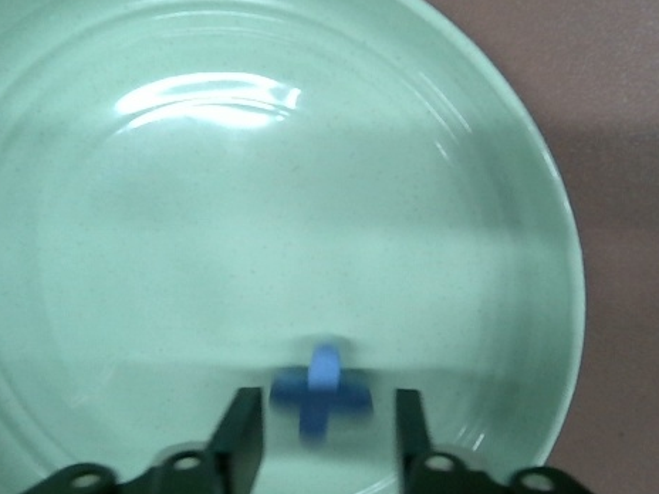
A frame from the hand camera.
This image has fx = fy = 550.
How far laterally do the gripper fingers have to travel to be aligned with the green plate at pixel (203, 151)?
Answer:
3.5 cm to the left or so.
